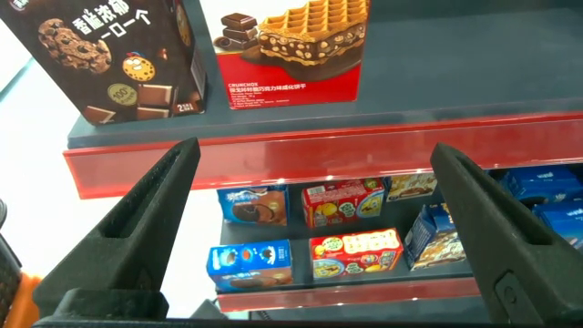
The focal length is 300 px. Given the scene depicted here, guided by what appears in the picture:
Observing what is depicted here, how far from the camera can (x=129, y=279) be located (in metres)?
0.074

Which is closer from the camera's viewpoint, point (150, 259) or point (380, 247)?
point (150, 259)

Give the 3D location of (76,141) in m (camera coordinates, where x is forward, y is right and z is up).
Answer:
(0.211, -0.152, 0.019)

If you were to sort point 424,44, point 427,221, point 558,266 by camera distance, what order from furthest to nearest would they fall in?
point 427,221, point 424,44, point 558,266

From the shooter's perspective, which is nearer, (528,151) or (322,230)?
(528,151)

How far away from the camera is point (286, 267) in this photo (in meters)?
0.456

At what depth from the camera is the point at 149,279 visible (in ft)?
0.275

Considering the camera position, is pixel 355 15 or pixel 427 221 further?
pixel 427 221

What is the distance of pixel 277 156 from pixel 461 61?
0.170m

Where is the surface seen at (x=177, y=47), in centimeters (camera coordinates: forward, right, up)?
(17.9, -6.8, 7.3)

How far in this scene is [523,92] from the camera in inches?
8.43

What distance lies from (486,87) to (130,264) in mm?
251

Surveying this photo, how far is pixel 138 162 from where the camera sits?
0.211 metres

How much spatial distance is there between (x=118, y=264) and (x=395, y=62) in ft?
0.783

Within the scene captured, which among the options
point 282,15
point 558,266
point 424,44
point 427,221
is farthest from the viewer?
point 427,221

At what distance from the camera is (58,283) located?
6.6 cm

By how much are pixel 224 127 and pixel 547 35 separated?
11.40 inches

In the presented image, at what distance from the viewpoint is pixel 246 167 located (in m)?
0.216

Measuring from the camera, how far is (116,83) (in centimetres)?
19.1

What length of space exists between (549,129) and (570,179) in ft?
1.225

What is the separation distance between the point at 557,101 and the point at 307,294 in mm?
426

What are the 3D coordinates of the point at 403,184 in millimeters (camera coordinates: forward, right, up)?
(557, 212, -30)

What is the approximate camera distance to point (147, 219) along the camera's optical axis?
84 mm
